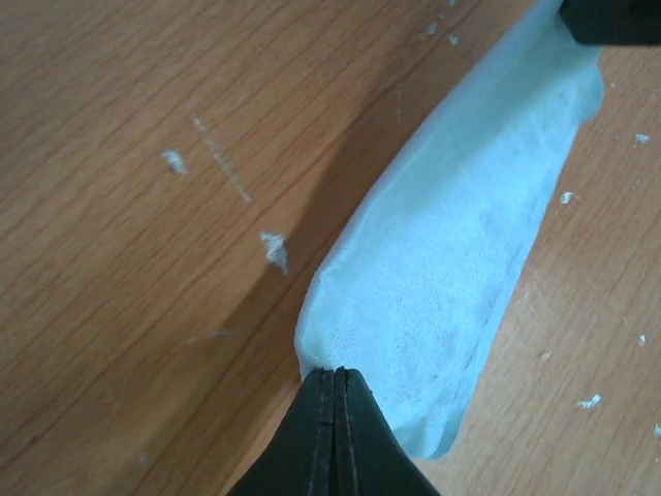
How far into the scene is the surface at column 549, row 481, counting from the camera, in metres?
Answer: Maybe 0.132m.
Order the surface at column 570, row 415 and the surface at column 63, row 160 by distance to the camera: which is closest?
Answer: Going with the surface at column 63, row 160.
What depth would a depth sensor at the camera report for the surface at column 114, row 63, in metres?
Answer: About 0.114m.
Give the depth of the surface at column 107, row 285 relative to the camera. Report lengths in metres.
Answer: Maybe 0.107m.
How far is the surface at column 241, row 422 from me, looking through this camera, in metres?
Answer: I'd say 0.111m.
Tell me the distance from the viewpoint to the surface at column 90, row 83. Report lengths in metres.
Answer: Maybe 0.112m.
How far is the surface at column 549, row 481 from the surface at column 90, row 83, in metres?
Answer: Around 0.187m, point to point.
